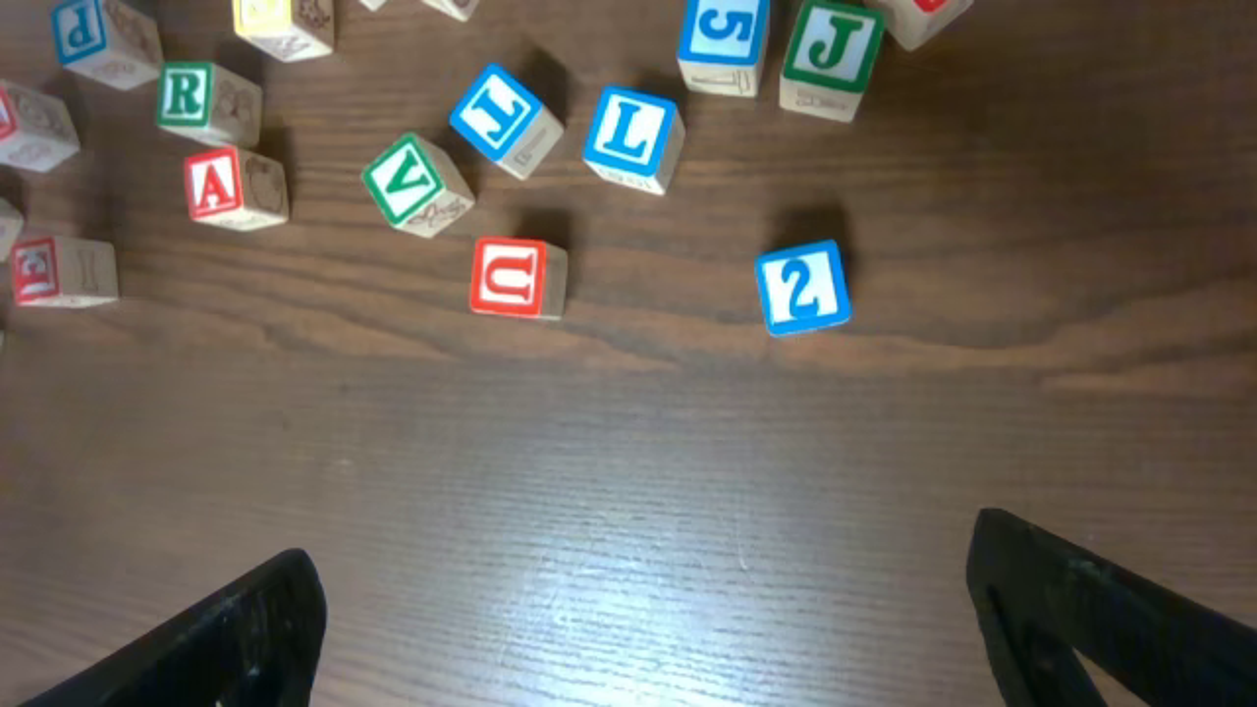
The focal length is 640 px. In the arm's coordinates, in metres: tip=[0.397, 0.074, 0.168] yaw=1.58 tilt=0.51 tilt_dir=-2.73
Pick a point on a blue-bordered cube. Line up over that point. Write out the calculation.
Blue-bordered cube: at (806, 301)
Where the gripper would land: (713, 450)
Gap right in the picture ≈ 0.036 m
Gap up in the picture ≈ 0.059 m
Picture right, in the arm's axes = (cos(yaw), sin(yaw)) = (cos(1.58), sin(1.58)) = (-0.009, 1.000)
Picture up, in the arm's axes = (-sin(yaw), cos(yaw)) = (-1.000, -0.009)
Move = gap right × picture right + gap up × picture up = 0.036 × (-0.009, 1.000) + 0.059 × (-1.000, -0.009) = (-0.059, 0.035) m
Target = tip + move = (0.397, 0.074) + (-0.059, 0.035) = (0.338, 0.109) m
Length of the move = √((-0.059)² + 0.035²) = 0.069 m
Lined up to begin with (within 0.02 m)? 0.069 ≥ 0.02, so no
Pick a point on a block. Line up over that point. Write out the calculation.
Block: at (831, 55)
Where the gripper would land: (713, 450)
Gap right in the picture ≈ 0.045 m
Gap up in the picture ≈ 0.146 m
Picture right, in the arm's axes = (cos(yaw), sin(yaw)) = (cos(1.58), sin(1.58)) = (-0.009, 1.000)
Picture up, in the arm's axes = (-sin(yaw), cos(yaw)) = (-1.000, -0.009)
Move = gap right × picture right + gap up × picture up = 0.045 × (-0.009, 1.000) + 0.146 × (-1.000, -0.009) = (-0.146, 0.044) m
Target = tip + move = (0.397, 0.074) + (-0.146, 0.044) = (0.251, 0.118) m
Length of the move = √((-0.146)² + 0.044²) = 0.152 m
Lined up to begin with (within 0.02 m)? 0.152 ≥ 0.02, so no
